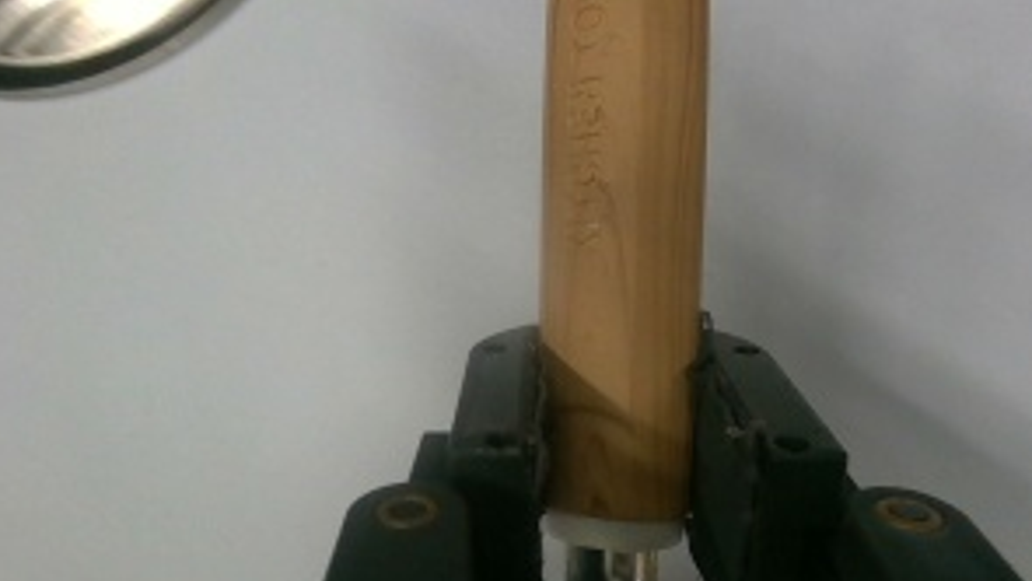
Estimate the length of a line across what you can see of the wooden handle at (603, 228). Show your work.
Actual size ≈ 2.0 cm
Edges: (542, 227), (699, 232)
Size in pixels = sqrt((699 - 542)^2 + (232 - 227)^2) = 157 px
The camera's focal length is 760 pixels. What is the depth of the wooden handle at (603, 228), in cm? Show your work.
Depth = focal length * actual size / size in pixels = 760 * 2.0 / 157 = 9.7 cm
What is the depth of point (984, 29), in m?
0.163
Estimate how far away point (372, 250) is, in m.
0.174
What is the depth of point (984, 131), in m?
0.159
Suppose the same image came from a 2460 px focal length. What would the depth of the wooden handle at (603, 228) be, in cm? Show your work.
Depth = focal length * actual size / size in pixels = 2460 * 2.0 / 157 = 31.3 cm
